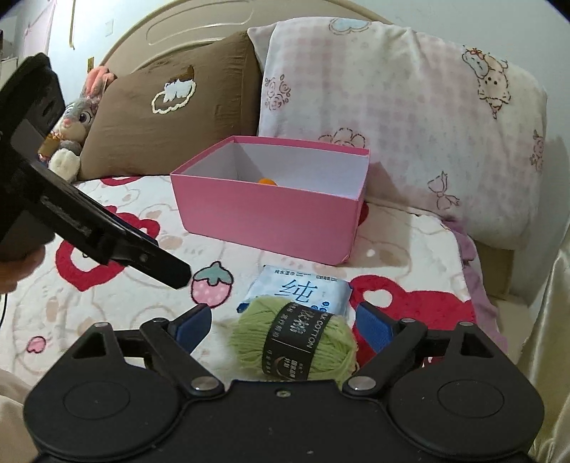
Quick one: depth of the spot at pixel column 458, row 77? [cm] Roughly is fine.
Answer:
That's 32cm.
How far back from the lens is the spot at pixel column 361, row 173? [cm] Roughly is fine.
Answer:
About 47cm from the camera.
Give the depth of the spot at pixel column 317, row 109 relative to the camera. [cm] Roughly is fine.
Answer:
Depth: 46cm.
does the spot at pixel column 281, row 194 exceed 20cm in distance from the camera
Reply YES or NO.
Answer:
YES
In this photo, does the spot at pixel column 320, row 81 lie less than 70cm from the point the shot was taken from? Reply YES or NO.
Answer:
YES
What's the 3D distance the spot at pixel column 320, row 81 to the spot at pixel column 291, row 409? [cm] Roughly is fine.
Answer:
Straight line: 52cm.
